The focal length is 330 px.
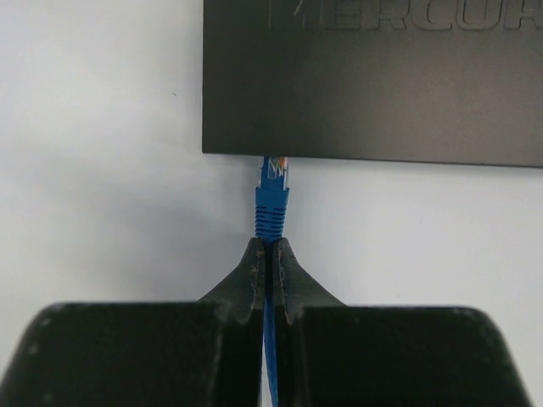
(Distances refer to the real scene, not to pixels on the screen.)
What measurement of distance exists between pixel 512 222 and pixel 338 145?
0.083 metres

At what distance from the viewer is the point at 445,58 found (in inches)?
4.44

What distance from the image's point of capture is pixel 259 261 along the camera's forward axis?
0.370 ft

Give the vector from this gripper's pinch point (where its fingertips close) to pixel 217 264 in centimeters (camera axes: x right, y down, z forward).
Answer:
(-2.5, 1.0, 0.7)

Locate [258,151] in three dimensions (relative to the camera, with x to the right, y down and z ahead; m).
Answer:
(-0.006, -0.021, 0.126)

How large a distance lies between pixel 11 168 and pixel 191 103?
3.86 inches

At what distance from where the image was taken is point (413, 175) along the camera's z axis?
0.139m

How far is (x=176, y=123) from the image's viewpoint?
148mm

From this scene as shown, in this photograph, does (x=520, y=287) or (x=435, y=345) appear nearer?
(x=435, y=345)

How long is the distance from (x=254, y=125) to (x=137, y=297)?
105 millimetres

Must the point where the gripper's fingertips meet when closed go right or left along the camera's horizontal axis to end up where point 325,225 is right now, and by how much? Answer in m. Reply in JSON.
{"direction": "right", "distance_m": 0.024}

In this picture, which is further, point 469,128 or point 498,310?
point 498,310

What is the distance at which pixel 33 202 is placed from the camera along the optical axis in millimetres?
163

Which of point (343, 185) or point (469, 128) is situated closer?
point (469, 128)

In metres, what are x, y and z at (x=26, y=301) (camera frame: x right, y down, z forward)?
(-0.131, 0.050, 0.173)

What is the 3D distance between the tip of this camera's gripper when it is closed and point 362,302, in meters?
0.050

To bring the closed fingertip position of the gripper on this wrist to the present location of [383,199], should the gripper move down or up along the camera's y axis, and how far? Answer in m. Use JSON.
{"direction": "up", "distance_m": 0.020}

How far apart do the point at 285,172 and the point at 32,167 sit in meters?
0.125

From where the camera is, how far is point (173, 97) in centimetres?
14.6

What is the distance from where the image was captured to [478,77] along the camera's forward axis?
112mm

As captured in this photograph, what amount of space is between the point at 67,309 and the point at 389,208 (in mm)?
130

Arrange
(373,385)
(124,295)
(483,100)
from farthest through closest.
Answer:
1. (124,295)
2. (483,100)
3. (373,385)

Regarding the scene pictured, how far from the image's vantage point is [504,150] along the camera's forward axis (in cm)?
11.5

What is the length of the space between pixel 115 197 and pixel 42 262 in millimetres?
55

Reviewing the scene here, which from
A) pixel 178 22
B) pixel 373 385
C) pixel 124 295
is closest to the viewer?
pixel 373 385

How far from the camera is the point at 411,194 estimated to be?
14.0cm

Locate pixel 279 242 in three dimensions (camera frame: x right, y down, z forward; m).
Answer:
(0.002, 0.014, 0.133)
